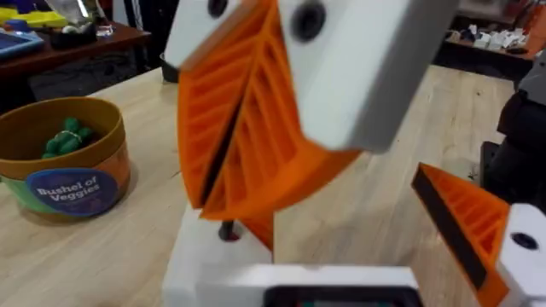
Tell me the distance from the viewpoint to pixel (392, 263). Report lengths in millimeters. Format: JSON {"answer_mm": 332}
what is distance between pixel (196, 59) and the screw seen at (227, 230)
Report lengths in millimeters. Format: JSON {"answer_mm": 77}
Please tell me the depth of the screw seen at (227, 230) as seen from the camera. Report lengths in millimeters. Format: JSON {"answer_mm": 102}
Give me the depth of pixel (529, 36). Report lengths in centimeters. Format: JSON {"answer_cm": 164.9}
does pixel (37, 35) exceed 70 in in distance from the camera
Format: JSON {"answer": false}
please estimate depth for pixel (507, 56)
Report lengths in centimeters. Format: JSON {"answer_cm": 157.5}
